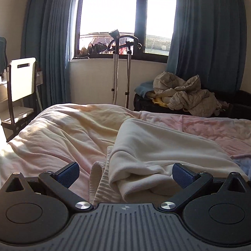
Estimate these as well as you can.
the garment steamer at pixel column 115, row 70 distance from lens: 129.7 cm
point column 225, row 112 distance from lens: 124.3 cm
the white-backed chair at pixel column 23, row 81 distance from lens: 96.4 cm
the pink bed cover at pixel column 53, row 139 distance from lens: 35.5 cm
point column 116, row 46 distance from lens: 123.4 cm
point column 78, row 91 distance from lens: 172.5 cm
